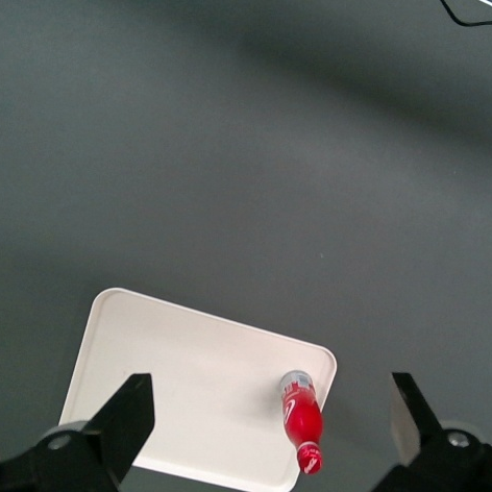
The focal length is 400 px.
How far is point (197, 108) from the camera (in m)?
0.571
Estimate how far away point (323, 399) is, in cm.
64.5
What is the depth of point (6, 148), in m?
0.551
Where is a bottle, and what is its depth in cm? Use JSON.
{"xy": [301, 419], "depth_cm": 50.4}
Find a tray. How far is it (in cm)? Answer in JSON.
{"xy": [182, 378], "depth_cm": 61.4}
